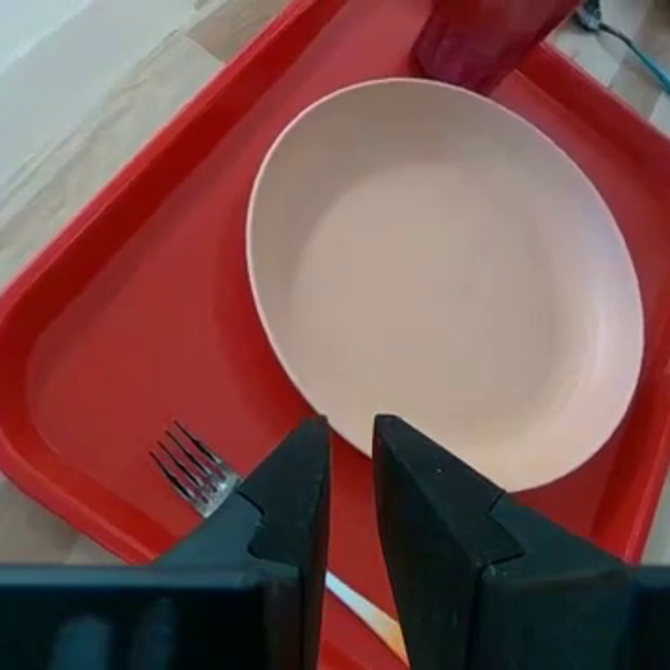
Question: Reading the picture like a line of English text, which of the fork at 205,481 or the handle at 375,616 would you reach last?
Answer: the handle

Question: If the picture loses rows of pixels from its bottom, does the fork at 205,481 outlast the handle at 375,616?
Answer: yes

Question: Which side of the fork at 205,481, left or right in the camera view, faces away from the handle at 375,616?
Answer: left

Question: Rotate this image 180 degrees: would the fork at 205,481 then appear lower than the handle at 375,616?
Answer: yes

